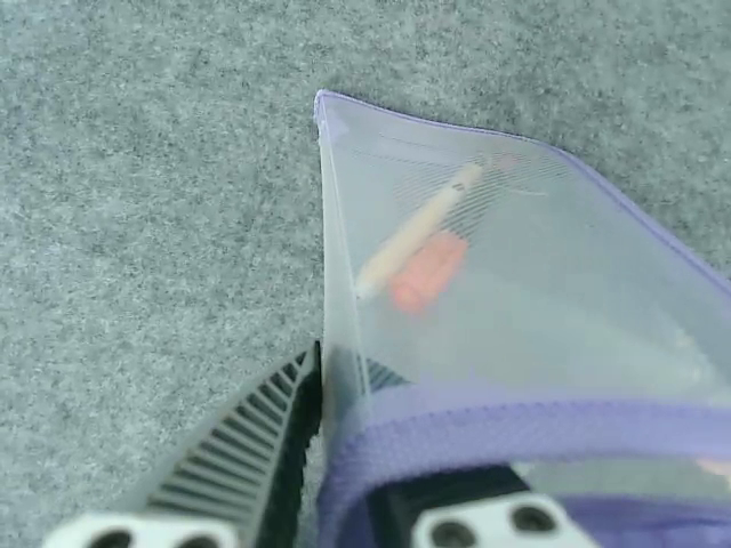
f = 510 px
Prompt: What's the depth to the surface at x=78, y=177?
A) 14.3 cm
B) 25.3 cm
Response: B) 25.3 cm

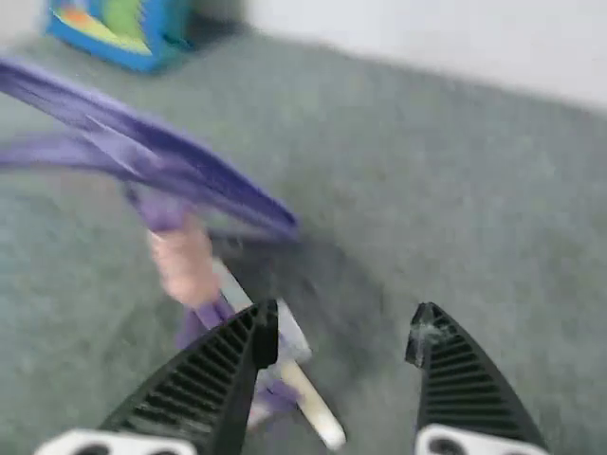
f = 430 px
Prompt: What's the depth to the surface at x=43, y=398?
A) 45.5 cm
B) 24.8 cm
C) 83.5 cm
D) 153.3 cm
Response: B) 24.8 cm

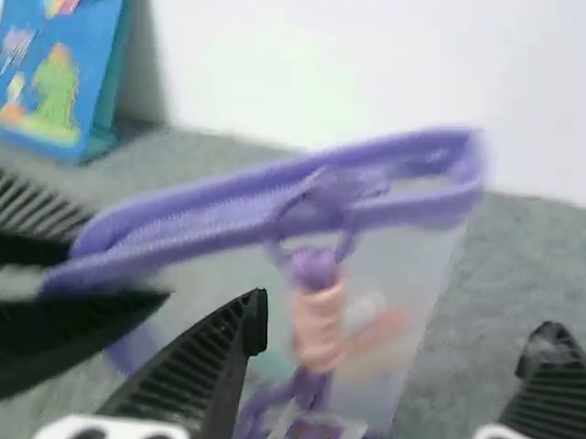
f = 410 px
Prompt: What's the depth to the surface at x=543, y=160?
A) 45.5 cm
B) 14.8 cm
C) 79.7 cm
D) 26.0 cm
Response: A) 45.5 cm

